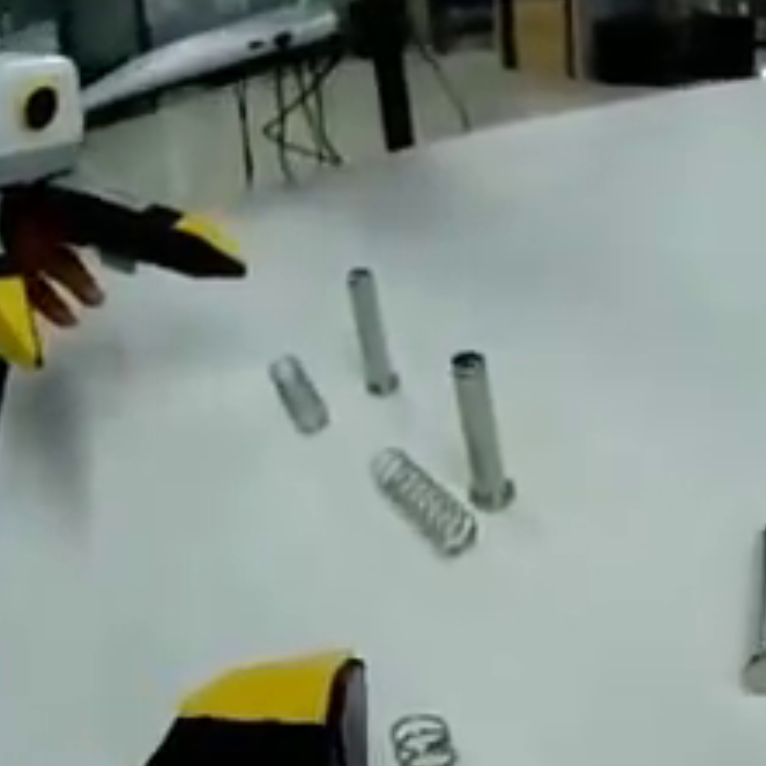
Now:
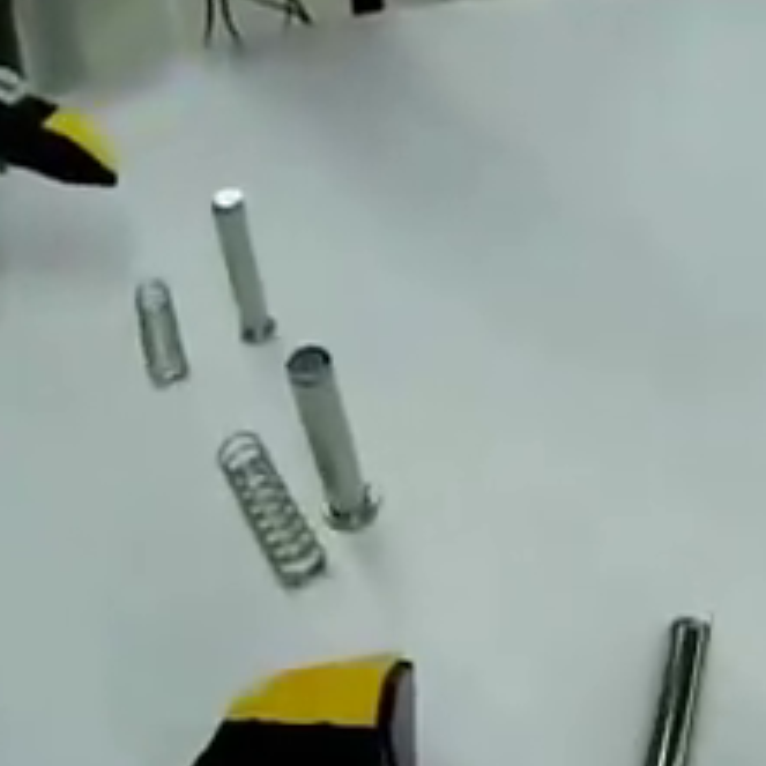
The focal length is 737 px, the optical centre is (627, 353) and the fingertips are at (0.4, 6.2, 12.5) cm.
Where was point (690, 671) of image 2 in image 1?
out of view
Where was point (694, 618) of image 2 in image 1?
out of view
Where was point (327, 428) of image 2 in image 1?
[479, 422]
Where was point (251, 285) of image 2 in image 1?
[377, 347]
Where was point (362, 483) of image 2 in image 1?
[502, 476]
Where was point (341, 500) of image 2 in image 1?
[486, 487]
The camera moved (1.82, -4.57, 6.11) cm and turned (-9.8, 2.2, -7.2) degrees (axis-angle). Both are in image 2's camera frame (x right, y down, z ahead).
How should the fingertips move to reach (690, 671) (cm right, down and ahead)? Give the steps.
In image 1: out of view, so can't triangulate
Depth: about 16.5 cm
Right of the camera: about 1.5 cm
Down from the camera: about 7.7 cm
Offset = (right, down, depth) - fingertips = (1.5, 7.7, 16.5) - (0.4, 6.2, 12.5) = (1.1, 1.5, 4.0) cm
Between the fingers? no
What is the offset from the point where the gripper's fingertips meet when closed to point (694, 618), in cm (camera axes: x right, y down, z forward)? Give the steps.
In image 1: out of view, so can't triangulate
Depth: about 18.4 cm
Right of the camera: about 1.8 cm
Down from the camera: about 7.0 cm
Offset = (right, down, depth) - fingertips = (1.8, 7.0, 18.4) - (0.4, 6.2, 12.5) = (1.4, 0.8, 5.9) cm
Between the fingers? no
